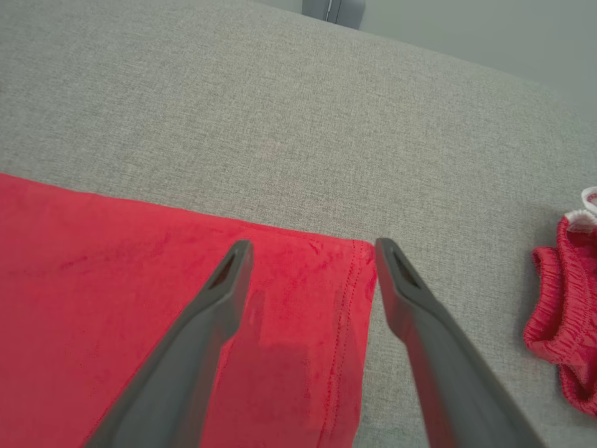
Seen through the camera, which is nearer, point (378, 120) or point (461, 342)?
point (461, 342)

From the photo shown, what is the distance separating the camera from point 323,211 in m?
0.20

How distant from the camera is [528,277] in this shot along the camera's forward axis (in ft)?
0.68

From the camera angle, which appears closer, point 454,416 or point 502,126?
point 454,416

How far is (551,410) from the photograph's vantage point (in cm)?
18.2

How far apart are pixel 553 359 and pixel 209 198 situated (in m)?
0.23

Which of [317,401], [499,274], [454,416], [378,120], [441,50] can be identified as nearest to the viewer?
[454,416]

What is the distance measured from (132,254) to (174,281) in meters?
0.03

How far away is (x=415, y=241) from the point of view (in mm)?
205

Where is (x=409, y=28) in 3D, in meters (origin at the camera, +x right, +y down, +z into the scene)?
(0.195, -0.344, 0.530)

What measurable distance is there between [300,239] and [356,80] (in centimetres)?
15.3

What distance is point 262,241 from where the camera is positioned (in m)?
0.18

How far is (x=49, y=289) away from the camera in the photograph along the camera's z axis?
159 millimetres

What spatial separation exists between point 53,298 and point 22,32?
0.22 metres

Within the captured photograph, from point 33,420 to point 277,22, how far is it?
329mm

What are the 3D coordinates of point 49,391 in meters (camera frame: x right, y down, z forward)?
(-0.123, 0.083, 0.147)

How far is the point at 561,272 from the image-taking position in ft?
0.62

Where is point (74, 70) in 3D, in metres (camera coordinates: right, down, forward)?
(-0.162, -0.111, 0.217)

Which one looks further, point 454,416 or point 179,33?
point 179,33

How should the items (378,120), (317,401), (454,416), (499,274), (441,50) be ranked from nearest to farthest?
(454,416)
(317,401)
(499,274)
(378,120)
(441,50)

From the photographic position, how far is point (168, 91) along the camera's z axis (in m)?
0.22

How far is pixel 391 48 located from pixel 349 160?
14.3 cm

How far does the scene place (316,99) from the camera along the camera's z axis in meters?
0.24
